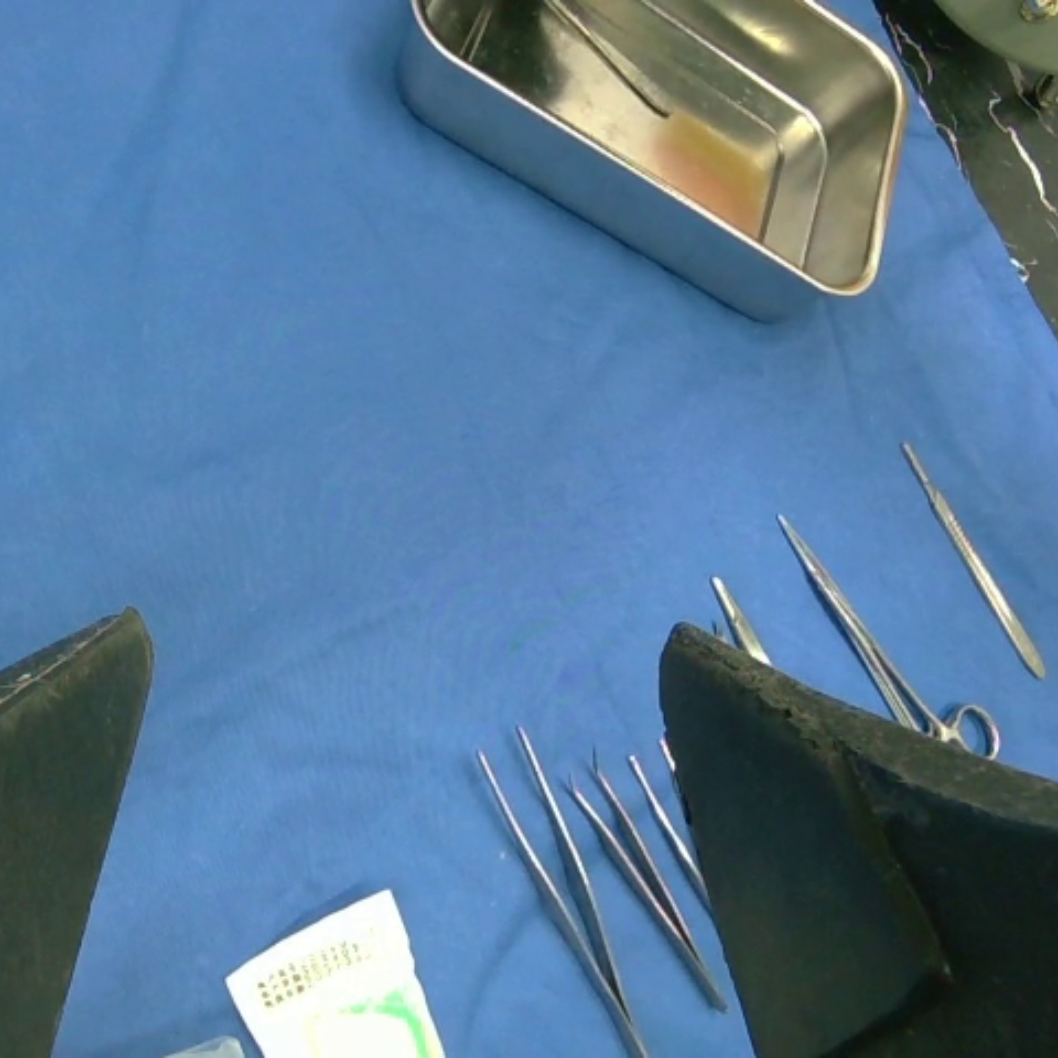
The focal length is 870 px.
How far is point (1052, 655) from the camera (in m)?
0.437
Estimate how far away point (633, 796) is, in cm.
33.9
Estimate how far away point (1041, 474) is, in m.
0.465
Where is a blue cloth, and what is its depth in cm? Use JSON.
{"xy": [120, 307], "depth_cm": 31.0}
